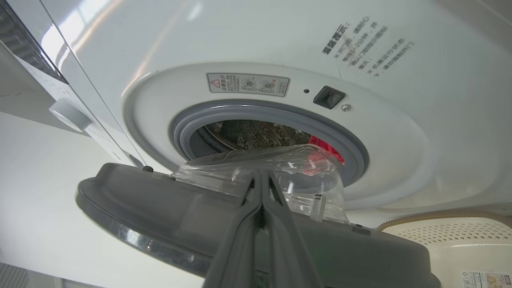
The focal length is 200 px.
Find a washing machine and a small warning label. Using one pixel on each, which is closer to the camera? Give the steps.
Washing machine: at (377, 76), depth ~ 13.7 cm
Small warning label: at (225, 82), depth ~ 19.9 cm
Depths: 13.7 < 19.9
Closer: washing machine
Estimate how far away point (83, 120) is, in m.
0.307
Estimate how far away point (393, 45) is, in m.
0.115
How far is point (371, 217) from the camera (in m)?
0.490
